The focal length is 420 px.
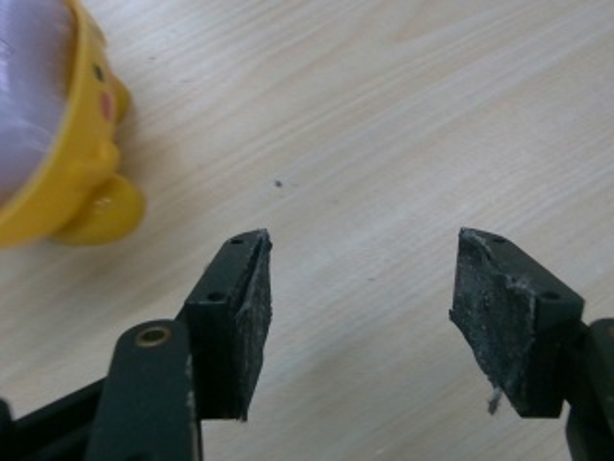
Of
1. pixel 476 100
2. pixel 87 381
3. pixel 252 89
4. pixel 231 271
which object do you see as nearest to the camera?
pixel 231 271

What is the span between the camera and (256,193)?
17.1 centimetres

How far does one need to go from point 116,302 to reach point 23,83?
8.0 centimetres

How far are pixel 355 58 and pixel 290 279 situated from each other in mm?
110

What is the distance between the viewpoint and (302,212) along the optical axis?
6.48 inches

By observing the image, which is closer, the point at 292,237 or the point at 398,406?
the point at 398,406

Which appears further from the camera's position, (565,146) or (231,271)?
(565,146)

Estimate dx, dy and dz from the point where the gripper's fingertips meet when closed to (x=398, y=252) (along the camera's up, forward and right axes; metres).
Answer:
(-0.001, 0.039, 0.018)

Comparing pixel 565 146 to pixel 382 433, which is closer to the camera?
pixel 382 433

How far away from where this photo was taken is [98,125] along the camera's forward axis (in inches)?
5.35

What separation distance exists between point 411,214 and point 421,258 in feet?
0.06

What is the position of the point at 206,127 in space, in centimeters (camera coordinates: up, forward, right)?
(4.6, 18.9, -4.5)

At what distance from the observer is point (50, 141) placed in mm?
130

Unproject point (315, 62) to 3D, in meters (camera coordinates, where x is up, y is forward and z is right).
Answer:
(0.079, 0.196, 0.004)

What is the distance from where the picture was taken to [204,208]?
172mm

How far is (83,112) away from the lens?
0.13 m

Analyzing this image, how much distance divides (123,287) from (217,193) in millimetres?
51

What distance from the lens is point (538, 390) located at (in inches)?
2.76

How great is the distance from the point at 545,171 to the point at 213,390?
14.6 centimetres

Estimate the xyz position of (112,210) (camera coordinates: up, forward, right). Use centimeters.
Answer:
(0.7, 15.1, -6.9)

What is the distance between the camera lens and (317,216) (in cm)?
16.3

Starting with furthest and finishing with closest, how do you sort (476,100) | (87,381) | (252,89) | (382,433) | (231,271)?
(252,89)
(476,100)
(87,381)
(382,433)
(231,271)

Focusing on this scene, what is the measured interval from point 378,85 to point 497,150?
6.0 cm

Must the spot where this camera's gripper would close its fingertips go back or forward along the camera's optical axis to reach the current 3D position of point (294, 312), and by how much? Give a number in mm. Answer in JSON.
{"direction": "forward", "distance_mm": 36}

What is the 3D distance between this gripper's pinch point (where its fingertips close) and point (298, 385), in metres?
0.05

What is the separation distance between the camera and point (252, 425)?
0.14 metres

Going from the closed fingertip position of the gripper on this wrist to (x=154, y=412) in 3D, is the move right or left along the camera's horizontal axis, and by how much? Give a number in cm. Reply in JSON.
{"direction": "left", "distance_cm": 3.5}
